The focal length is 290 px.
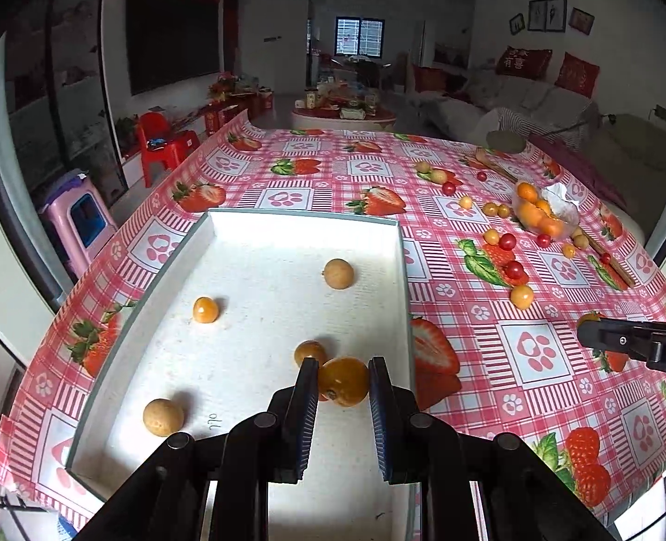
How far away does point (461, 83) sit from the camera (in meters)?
2.86

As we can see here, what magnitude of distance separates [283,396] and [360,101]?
2101 mm

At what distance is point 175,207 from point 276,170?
19.2 cm

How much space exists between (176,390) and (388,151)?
1.833 ft

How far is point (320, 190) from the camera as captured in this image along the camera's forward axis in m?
0.41

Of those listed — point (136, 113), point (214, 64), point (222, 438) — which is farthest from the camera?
point (214, 64)

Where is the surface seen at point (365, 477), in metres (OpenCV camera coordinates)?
(0.018, 0.123, 0.138)

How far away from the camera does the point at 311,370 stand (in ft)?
0.35

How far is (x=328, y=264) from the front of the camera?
24.5cm

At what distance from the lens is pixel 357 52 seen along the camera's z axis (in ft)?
13.71

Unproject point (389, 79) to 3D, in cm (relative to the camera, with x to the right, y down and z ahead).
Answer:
(96.1, -347.7, 426.8)

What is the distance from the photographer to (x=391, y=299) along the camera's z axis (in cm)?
24.7

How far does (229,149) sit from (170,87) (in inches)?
103.03

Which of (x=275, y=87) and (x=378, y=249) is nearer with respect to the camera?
(x=378, y=249)

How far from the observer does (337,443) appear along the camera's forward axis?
15.4cm

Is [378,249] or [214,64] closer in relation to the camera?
[378,249]

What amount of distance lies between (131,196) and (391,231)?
2.05 meters

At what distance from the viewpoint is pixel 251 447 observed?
0.206ft

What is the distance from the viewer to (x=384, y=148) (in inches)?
22.66

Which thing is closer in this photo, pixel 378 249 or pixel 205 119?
pixel 378 249

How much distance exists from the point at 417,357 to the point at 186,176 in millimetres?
386

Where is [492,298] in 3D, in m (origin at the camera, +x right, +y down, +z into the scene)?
(0.160, 0.026, 0.256)

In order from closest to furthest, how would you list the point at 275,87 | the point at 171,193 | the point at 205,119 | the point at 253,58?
the point at 171,193 → the point at 205,119 → the point at 253,58 → the point at 275,87
